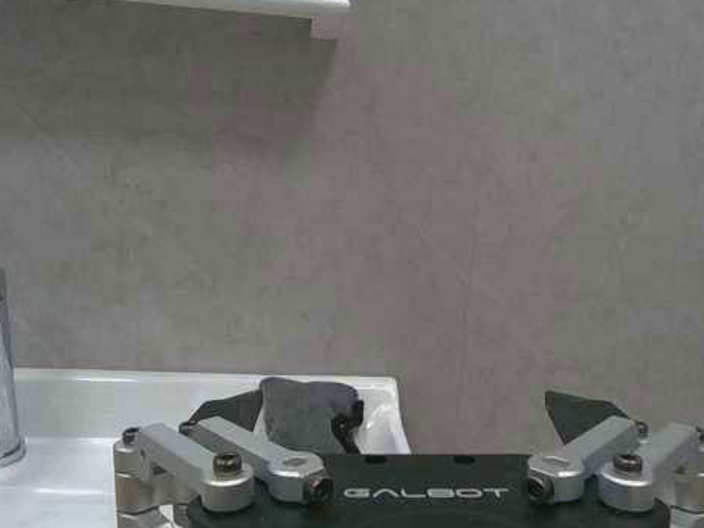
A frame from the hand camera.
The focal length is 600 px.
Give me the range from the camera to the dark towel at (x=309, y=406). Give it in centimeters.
58.4 cm.
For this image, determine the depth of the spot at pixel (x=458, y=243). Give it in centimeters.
I'd estimate 65.7 cm.
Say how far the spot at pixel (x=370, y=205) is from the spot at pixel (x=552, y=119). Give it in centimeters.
22.1 cm
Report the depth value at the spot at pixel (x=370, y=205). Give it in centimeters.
Around 64.0 cm.
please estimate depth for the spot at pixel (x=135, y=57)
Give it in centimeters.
I'd say 59.0 cm.
